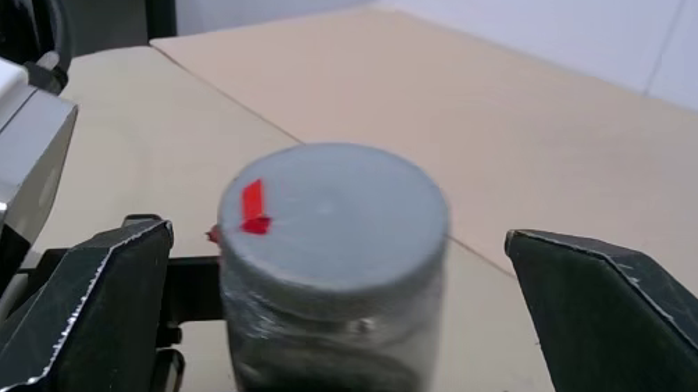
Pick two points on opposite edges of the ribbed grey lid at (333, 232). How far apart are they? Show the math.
Real size ≈ 4.9 cm
Edge pixels: (220, 232), (447, 232)
Apparent size = 447 - 220 = 227 px
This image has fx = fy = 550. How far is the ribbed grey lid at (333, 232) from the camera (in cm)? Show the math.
Depth = focal length · real size / apparent size = 550 · 4.9 / 227 = 11.9 cm
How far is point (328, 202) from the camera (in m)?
0.124
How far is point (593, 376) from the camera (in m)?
0.078
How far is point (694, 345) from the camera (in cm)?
6.1
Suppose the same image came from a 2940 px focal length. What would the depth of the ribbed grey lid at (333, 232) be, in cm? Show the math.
Depth = focal length · real size / apparent size = 2940 · 4.9 / 227 = 63.5 cm
